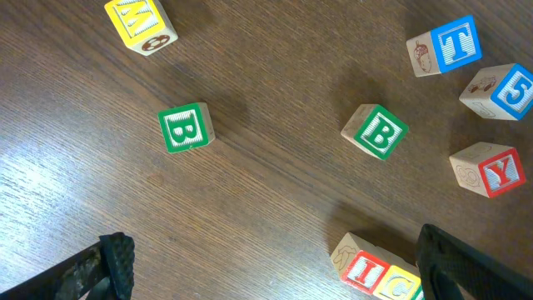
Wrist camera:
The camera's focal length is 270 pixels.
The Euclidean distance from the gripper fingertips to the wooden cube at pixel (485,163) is 196 millimeters.
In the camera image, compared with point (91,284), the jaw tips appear higher.
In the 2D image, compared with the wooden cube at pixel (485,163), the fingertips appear lower.
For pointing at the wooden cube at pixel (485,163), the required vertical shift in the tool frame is down.
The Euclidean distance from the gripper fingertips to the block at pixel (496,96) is 204 millimeters.
